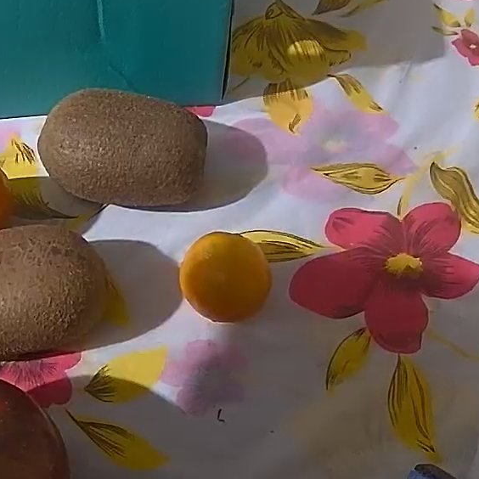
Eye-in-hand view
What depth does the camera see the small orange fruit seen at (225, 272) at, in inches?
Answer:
The small orange fruit seen at (225, 272) sits about 8.6 inches away.
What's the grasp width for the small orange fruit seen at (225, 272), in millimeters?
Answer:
Somewhere near 32 millimeters.
